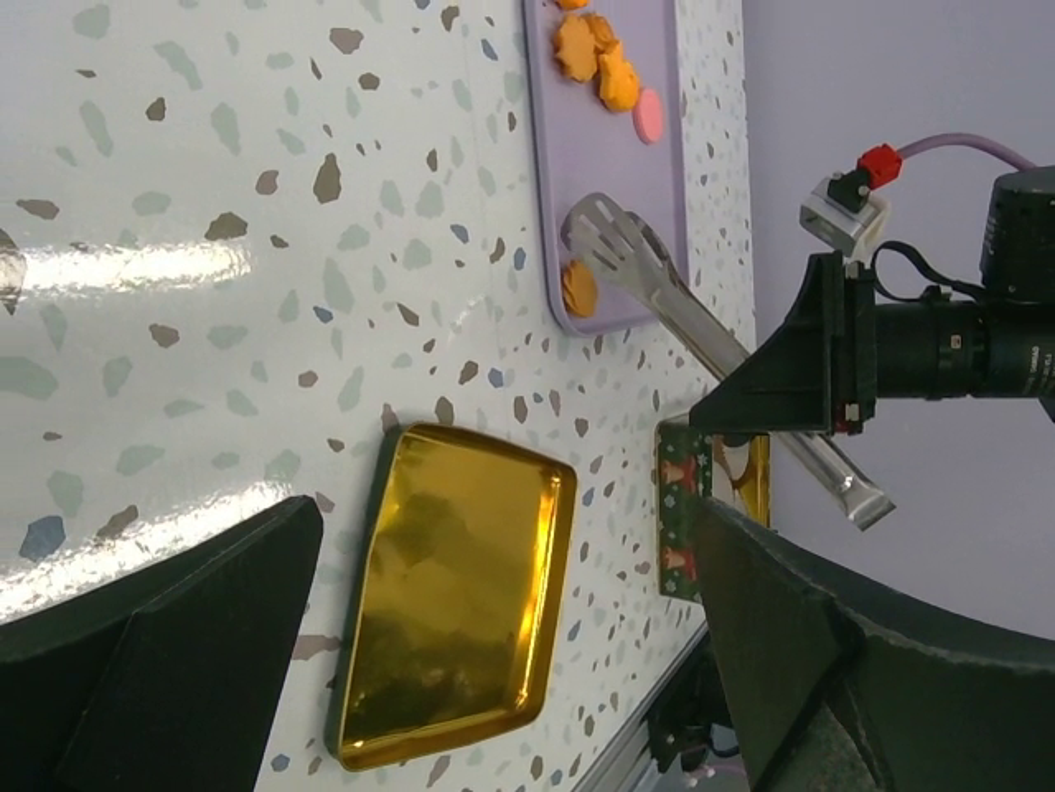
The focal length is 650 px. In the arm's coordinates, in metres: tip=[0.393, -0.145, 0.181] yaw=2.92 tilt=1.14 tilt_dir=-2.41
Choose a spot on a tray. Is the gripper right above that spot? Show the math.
Tray: pixel (455, 617)
Spot straight below the gripper: (174, 460)
Offset right in the picture ≈ 0.162 m
Offset up in the picture ≈ -0.106 m
Picture right, in the arm's axes = (cos(yaw), sin(yaw)) = (cos(2.92), sin(2.92)) = (-0.976, 0.220)
Picture up, in the arm's axes = (-sin(yaw), cos(yaw)) = (-0.220, -0.976)
Move = offset right × picture right + offset up × picture up = 0.162 × (-0.976, 0.220) + (-0.106) × (-0.220, -0.976) = (-0.135, 0.139) m
Target = tip + move = (0.393, -0.145) + (-0.135, 0.139) = (0.258, -0.006) m
Length of the move = √((-0.135)² + 0.139²) = 0.194 m
Lined up (within 0.02 m)? 0.194 ≥ 0.02, so no
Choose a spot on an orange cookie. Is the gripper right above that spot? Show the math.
Orange cookie: pixel (572, 40)
Spot straight below the gripper: (174, 460)
Offset right in the picture ≈ 0.248 m
Offset up in the picture ≈ 0.270 m
Picture right, in the arm's axes = (cos(yaw), sin(yaw)) = (cos(2.92), sin(2.92)) = (-0.976, 0.220)
Picture up, in the arm's axes = (-sin(yaw), cos(yaw)) = (-0.220, -0.976)
Move = offset right × picture right + offset up × picture up = 0.248 × (-0.976, 0.220) + 0.270 × (-0.220, -0.976) = (-0.301, -0.209) m
Target = tip + move = (0.393, -0.145) + (-0.301, -0.209) = (0.092, -0.354) m
Length of the move = √((-0.301)² + (-0.209)²) = 0.366 m
Lined up (within 0.02 m)? 0.366 ≥ 0.02, so no
